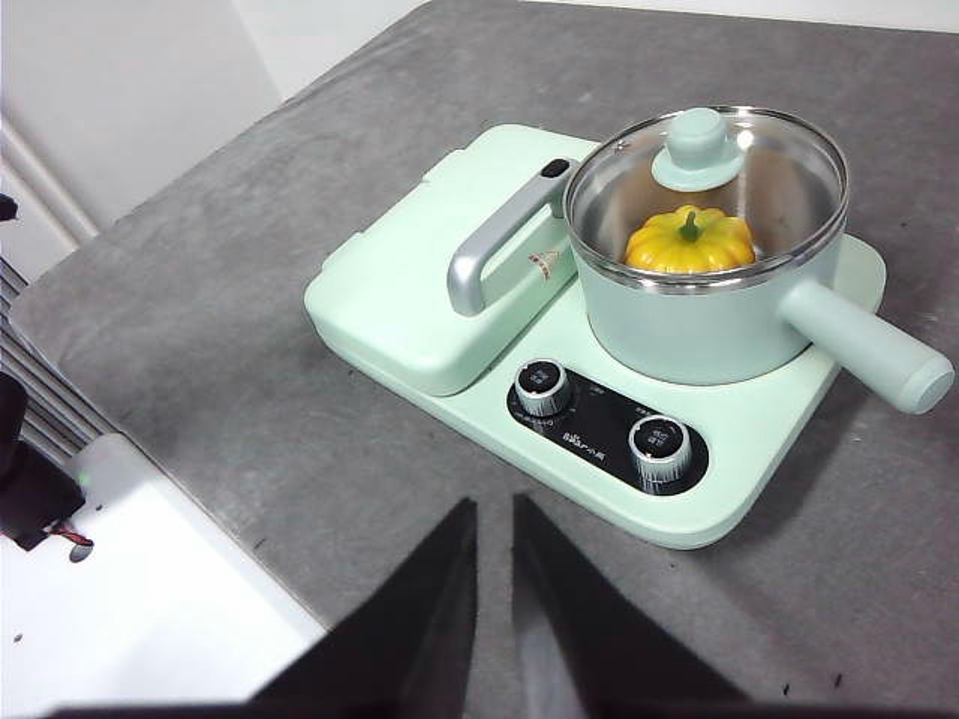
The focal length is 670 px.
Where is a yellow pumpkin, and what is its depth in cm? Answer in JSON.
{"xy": [687, 240], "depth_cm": 42.3}
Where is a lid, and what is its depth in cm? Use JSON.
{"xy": [754, 164], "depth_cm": 40.7}
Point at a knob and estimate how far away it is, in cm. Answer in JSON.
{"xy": [541, 382], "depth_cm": 41.8}
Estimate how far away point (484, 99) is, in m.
0.820
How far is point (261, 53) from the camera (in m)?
1.508
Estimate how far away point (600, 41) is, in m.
0.841
